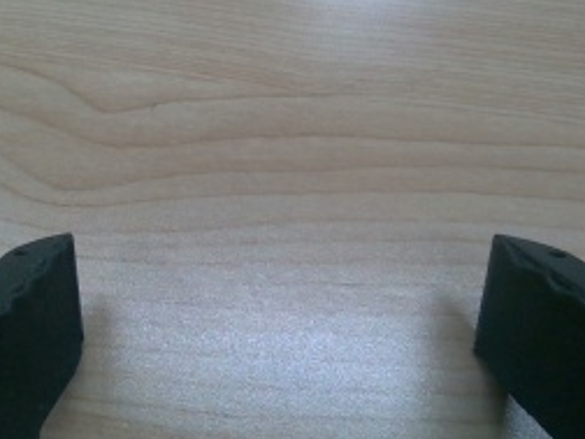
**Question:** Depth check: is point (163, 317) in front of point (261, 142) from the camera's point of view?
**Answer:** Yes.

**Question:** Work out which of point (328, 247) and point (470, 119) is closer to the camera.
**Answer:** Point (328, 247) is closest.

**Question:** Tell me how far into the scene point (514, 409) sits, measured from the camera. Report lengths in mm.
**Answer:** Estimated at 101 mm.

